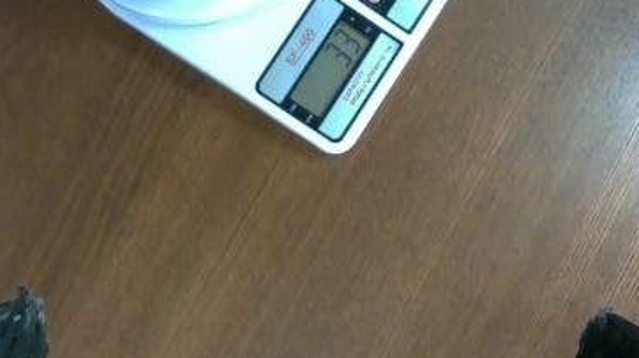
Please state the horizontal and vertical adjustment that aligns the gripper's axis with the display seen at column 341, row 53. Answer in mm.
It's 12 millimeters to the right and 26 millimeters down.
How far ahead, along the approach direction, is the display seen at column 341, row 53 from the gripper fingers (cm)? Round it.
Estimated 23 centimeters.
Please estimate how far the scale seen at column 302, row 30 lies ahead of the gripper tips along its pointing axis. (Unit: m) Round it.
Close to 0.24 meters.
